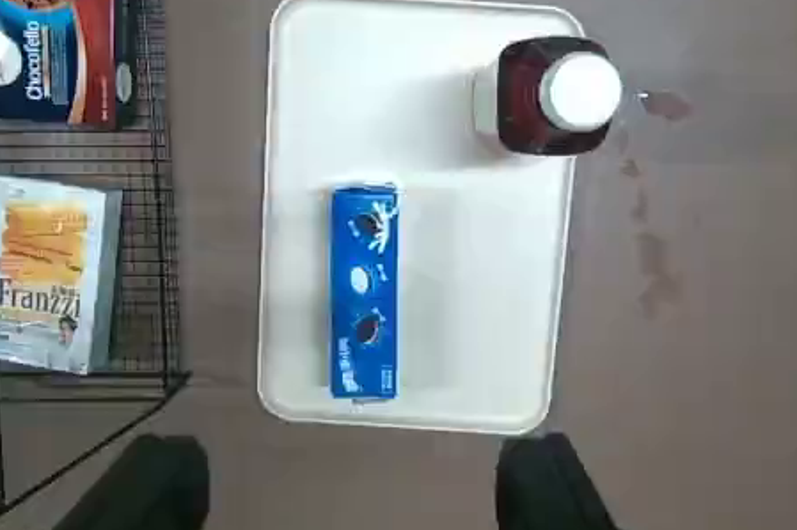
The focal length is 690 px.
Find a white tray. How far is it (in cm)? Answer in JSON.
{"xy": [412, 87], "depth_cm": 58.7}
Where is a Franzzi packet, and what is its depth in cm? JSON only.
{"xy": [45, 275], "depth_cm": 56.7}
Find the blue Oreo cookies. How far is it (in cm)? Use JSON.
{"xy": [364, 293], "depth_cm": 55.2}
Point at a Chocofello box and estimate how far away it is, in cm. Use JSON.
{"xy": [45, 16], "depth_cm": 52.5}
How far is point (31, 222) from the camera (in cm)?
56.1
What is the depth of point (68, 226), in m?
0.561
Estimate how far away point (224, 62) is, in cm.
58.6
